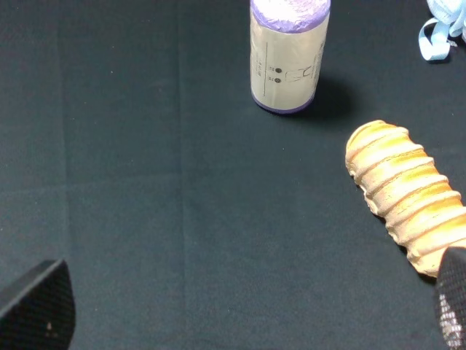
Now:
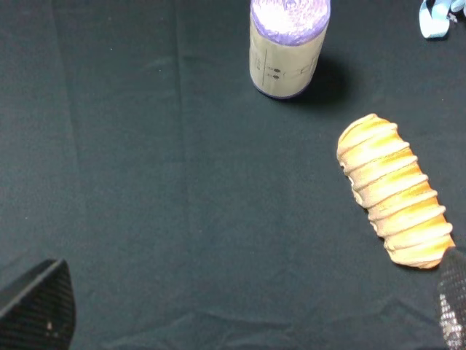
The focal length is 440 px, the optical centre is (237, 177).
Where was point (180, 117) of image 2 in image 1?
[178, 130]
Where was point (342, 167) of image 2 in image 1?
[352, 176]
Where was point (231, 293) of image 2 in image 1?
[230, 313]
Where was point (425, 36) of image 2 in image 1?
[426, 59]
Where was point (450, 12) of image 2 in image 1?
[449, 38]
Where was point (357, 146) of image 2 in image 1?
[367, 147]
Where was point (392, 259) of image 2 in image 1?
[419, 271]
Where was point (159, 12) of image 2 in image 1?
[161, 42]
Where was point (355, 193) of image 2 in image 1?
[369, 201]
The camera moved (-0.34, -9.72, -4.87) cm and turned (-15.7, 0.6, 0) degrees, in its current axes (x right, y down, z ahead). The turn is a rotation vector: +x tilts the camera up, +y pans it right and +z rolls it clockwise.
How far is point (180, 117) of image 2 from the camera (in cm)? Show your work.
Match in image 1: (178, 130)
Lens distortion: small
Without the rotation = (178, 130) rotated by (15.7, -0.6, 0) degrees = (169, 1)
Disparity in y = 1 - 117 = -116 px
Pixels from centre = 1 - 177 = -176 px
Depth = (focal length × move down - pixels from centre × move ahead) / disparity = (440 × (-9.72) - (-176) × (-4.87)) / (-116) = (-4276.8 - 857.12) / (-116) = -5133.92 / (-116) = 44.3 cm
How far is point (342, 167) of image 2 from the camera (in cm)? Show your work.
Match in image 1: (352, 176)
Lens distortion: small
Without the rotation = (352, 176) rotated by (15.7, -0.6, 0) degrees = (351, 52)
Disparity in y = 52 - 167 = -115 px
Pixels from centre = 52 - 177 = -125 px
Depth = (focal length × move down - pixels from centre × move ahead) / disparity = (440 × (-9.72) - (-125) × (-4.87)) / (-115) = (-4276.8 - 608.75) / (-115) = -4885.55 / (-115) = 42.5 cm
